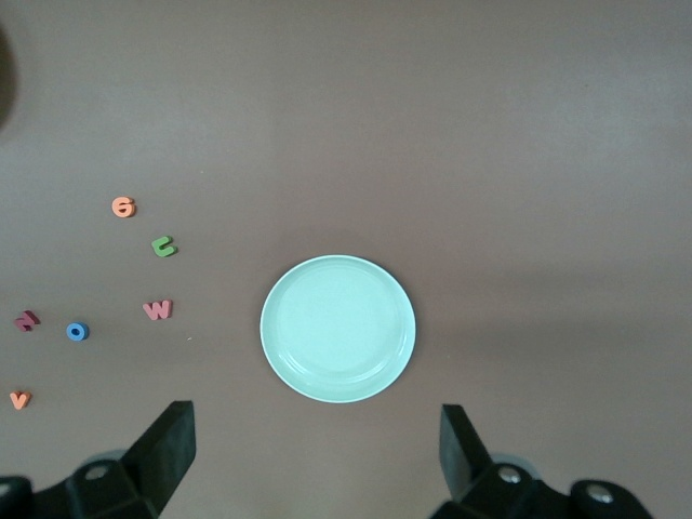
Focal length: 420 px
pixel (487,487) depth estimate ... 4.0 inches
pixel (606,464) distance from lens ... 22.8 inches
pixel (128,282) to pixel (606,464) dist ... 27.7 inches
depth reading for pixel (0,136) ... 20.7 inches
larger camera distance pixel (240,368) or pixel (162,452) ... Pixel (240,368)
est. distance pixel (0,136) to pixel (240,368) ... 16.7 inches
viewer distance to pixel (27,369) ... 23.0 inches
